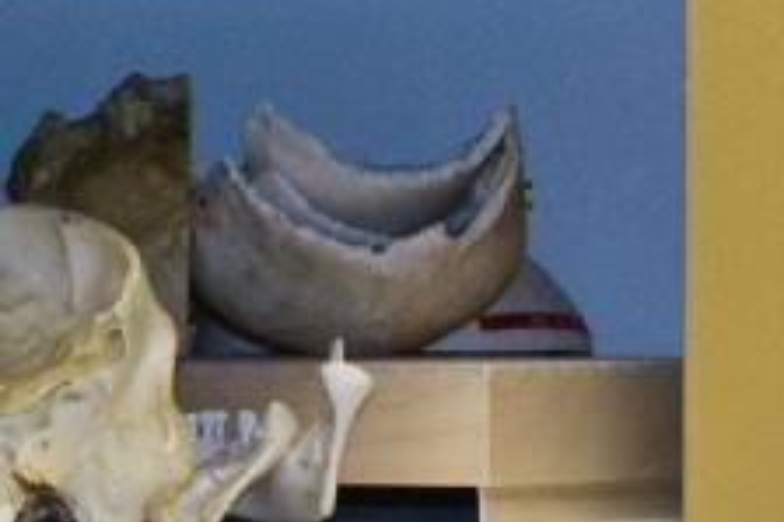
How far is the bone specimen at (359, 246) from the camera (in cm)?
220.5
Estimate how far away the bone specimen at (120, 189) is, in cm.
220.9
